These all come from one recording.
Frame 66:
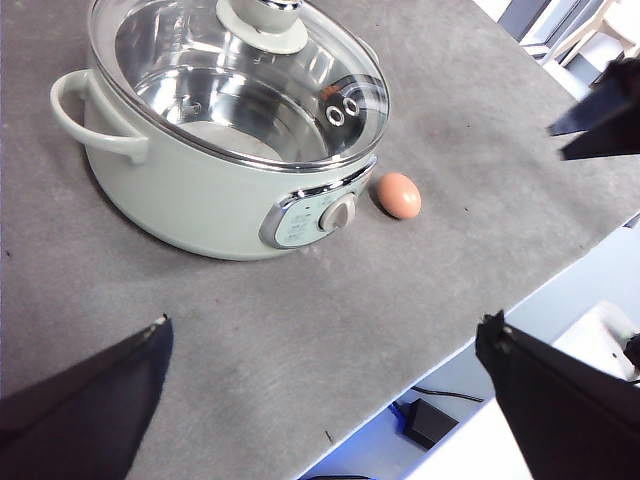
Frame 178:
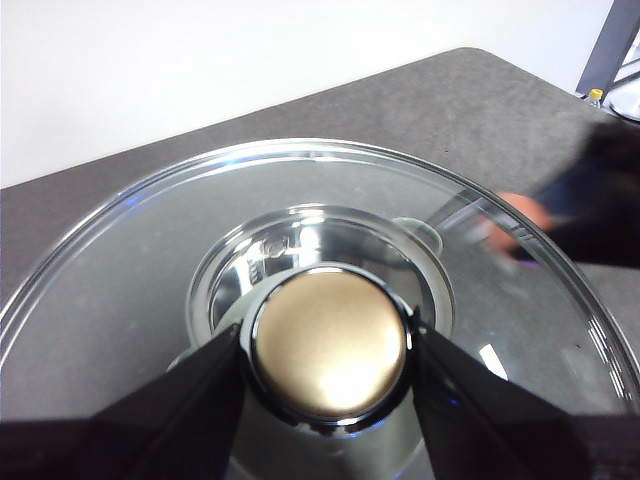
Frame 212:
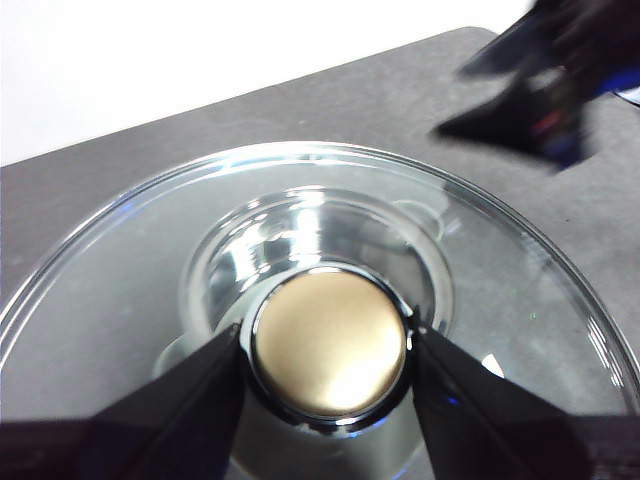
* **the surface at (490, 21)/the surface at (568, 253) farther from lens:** The surface at (490, 21).
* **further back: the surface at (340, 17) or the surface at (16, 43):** The surface at (340, 17).
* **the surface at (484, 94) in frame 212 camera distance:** 880 mm.
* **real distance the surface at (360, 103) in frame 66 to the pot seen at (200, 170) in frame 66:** 176 mm.
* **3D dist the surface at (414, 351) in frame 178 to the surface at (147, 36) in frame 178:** 718 mm.
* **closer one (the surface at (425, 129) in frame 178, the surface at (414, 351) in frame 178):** The surface at (414, 351) in frame 178.
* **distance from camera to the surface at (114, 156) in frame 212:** 730 mm.
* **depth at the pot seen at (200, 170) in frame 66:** 297 mm.
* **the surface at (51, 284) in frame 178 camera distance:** 172 mm.
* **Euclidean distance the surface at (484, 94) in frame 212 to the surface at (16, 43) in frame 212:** 769 mm.
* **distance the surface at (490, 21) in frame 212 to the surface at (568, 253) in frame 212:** 739 mm.
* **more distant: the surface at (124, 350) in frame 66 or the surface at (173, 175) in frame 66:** The surface at (173, 175) in frame 66.
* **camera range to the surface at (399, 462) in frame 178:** 123 mm.
